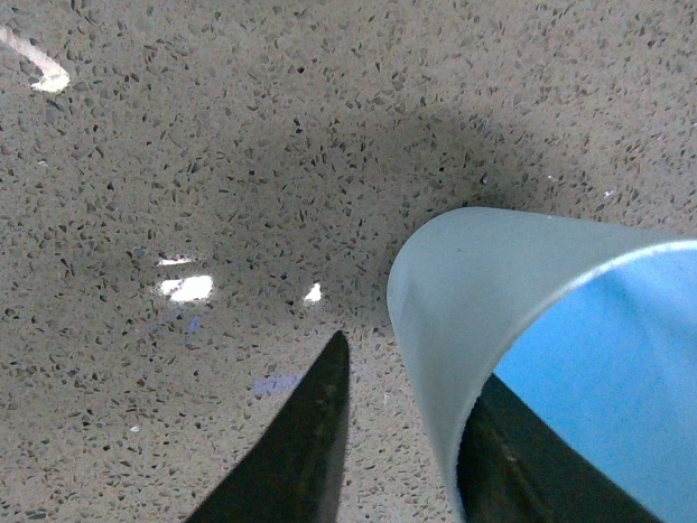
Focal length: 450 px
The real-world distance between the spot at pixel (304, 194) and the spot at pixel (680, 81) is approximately 14.5 cm.
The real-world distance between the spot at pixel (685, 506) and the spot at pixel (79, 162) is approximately 17.8 cm.
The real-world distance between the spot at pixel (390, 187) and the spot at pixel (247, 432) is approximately 10.1 cm.
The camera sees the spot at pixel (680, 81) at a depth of 16.4 cm.
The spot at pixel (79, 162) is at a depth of 13.1 cm.
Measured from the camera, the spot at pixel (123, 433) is 15.1 cm away.
